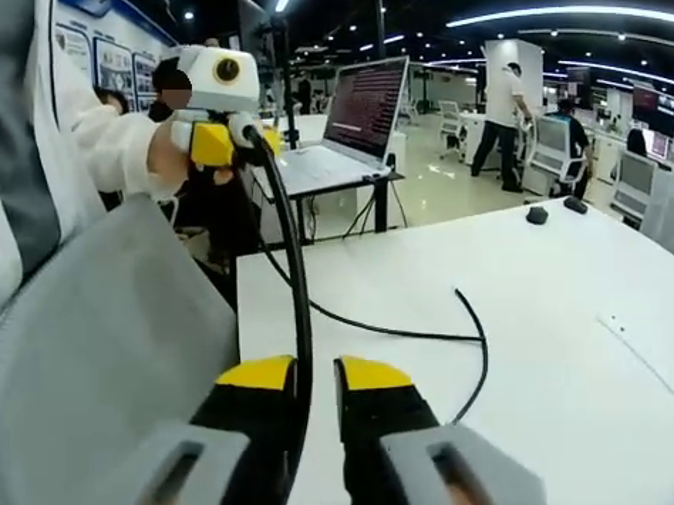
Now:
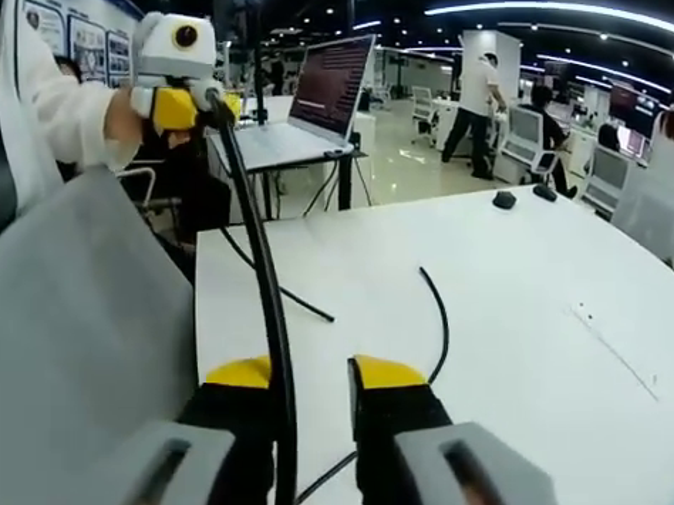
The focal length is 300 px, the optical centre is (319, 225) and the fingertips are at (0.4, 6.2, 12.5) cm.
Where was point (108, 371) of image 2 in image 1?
[153, 397]
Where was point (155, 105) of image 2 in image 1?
[193, 140]
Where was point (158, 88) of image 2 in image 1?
[196, 123]
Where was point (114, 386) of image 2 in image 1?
[158, 410]
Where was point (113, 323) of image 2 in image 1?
[157, 349]
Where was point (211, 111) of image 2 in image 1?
[250, 149]
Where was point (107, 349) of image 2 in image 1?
[151, 375]
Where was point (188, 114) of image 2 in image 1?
[225, 150]
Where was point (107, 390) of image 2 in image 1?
[151, 414]
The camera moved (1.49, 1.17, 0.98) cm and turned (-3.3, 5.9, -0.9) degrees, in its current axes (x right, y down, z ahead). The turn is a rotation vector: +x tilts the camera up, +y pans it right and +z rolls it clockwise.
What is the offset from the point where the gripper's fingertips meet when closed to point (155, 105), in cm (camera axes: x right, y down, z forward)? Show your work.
Match in image 1: (193, 140)
Lens distortion: too large to triangulate
Depth: about 18.7 cm
Right of the camera: about -12.2 cm
Down from the camera: about -8.9 cm
Offset = (right, down, depth) - fingertips = (-12.2, -8.9, 18.7) - (0.4, 6.2, 12.5) = (-12.6, -15.1, 6.2) cm
Between the fingers? no
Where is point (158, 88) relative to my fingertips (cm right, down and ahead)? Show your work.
Match in image 1: (196, 123)
Lens distortion: too large to triangulate
Depth: about 17.0 cm
Right of the camera: about -11.1 cm
Down from the camera: about -9.4 cm
Offset = (right, down, depth) - fingertips = (-11.1, -9.4, 17.0) - (0.4, 6.2, 12.5) = (-11.5, -15.6, 4.5) cm
Between the fingers? no
